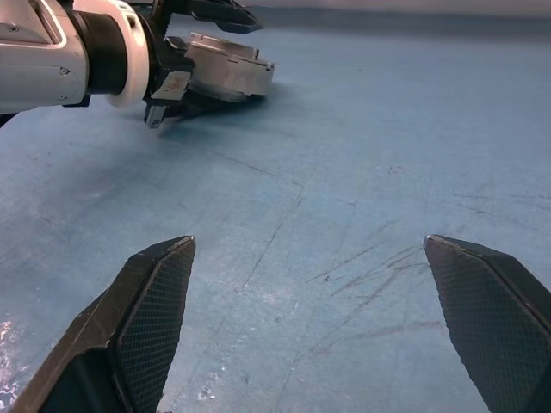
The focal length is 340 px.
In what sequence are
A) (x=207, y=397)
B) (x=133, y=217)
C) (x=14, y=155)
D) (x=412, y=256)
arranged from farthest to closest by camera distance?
(x=14, y=155) → (x=133, y=217) → (x=412, y=256) → (x=207, y=397)

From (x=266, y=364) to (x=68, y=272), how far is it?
0.121 m

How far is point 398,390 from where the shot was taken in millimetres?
130

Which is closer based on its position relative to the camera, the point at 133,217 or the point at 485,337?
the point at 485,337

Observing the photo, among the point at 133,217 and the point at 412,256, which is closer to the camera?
the point at 412,256

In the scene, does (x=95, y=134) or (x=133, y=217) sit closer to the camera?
(x=133, y=217)

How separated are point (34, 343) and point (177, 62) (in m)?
0.201

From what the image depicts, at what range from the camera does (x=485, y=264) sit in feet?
0.250

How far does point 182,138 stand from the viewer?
0.286 metres

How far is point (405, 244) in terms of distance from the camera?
0.183 metres

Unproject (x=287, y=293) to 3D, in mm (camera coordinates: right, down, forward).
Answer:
(7, 42, 166)

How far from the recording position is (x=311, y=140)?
26.8cm

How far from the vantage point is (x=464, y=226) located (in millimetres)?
189

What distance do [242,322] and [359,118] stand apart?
0.675 ft

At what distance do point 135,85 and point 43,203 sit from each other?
4.10 inches

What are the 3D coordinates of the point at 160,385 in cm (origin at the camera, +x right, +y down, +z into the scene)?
(-2.5, 4.0, 7.6)

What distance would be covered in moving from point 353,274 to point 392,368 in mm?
48

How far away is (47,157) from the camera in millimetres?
280

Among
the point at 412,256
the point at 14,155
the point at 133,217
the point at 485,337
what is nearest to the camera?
the point at 485,337

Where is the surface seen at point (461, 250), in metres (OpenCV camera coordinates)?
(0.047, 0.011, 0.085)

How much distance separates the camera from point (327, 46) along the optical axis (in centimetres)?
44.0

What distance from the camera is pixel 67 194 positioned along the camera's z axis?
23.9 centimetres

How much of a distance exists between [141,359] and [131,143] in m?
0.254
